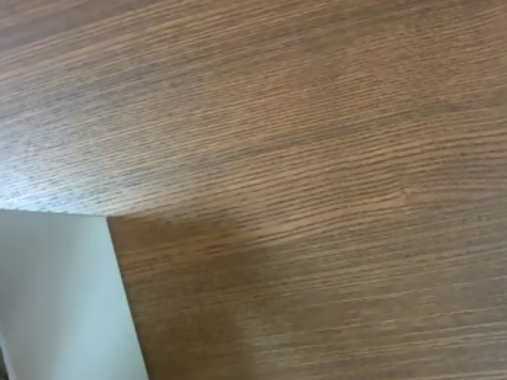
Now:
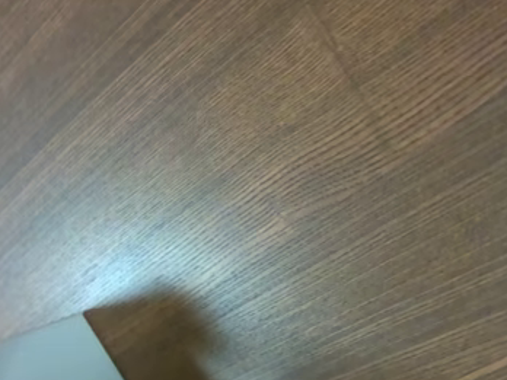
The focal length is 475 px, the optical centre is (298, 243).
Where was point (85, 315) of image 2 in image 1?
[109, 221]
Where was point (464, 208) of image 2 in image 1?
out of view
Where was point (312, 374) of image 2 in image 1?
[371, 369]
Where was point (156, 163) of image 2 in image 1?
[277, 83]
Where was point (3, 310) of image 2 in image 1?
out of view
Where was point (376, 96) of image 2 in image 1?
out of view
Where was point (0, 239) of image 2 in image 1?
[23, 93]
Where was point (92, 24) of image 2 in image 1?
out of view
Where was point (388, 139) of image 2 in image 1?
out of view
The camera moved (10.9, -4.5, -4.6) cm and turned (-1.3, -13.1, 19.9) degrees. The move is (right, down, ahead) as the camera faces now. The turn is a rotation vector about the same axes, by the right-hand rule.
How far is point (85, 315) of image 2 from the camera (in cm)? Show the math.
In image 1: (109, 221)
Lens distortion: small
Without the rotation = (109, 221) rotated by (1.3, 13.1, -19.9) degrees = (226, 256)
Shift in x = 226 - 85 = 141 px
Pixels from centre = 226 - 298 = -72 px
Depth = (focal length * move right - pixels from centre * move ahead) / shift = (475 * 10.9 - (-72) * (-4.6)) / 141 = (5177.5 - 331.2) / 141 = 4846.3 / 141 = 34.4 cm
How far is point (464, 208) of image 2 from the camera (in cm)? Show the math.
In image 1: out of view, so can't triangulate
Estimated depth: about 24.9 cm
